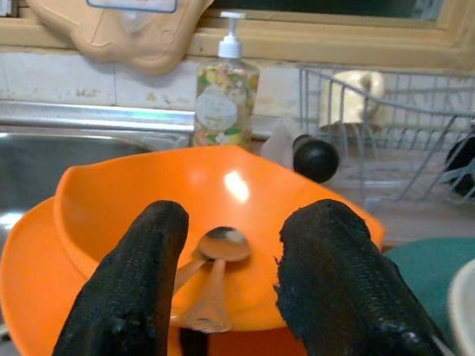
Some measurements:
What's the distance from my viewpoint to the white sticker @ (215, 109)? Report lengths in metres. The camera is 0.452 metres from the white sticker @ (215, 109).
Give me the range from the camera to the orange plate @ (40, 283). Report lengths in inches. I'd say 8.4 inches.
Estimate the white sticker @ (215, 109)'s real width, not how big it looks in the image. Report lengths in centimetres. I'd put it at 5.8 centimetres.
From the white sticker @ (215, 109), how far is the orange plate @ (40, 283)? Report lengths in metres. It comes to 0.306 metres.
